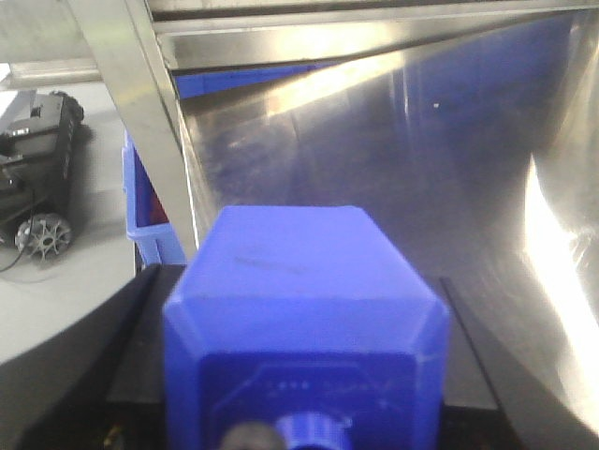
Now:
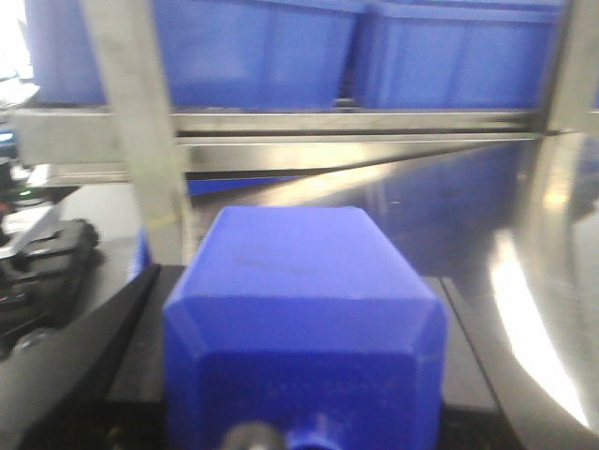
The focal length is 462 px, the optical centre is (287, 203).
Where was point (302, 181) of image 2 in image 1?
[319, 74]
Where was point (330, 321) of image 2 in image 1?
moved
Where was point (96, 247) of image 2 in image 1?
[81, 123]
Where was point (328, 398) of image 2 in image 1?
moved
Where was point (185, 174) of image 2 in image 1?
[171, 72]
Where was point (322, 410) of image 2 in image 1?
moved
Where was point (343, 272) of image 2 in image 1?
moved
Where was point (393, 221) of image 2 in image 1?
[431, 132]
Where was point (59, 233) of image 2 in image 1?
[38, 110]
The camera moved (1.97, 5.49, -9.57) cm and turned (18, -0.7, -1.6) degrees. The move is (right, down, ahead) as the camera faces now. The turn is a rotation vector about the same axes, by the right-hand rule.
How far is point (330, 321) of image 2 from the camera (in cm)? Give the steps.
In image 1: it moved, so can't triangulate
Depth by eye ≈ 7.0 cm
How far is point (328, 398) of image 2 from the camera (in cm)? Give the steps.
In image 1: it moved, so can't triangulate
Depth by eye ≈ 6.9 cm
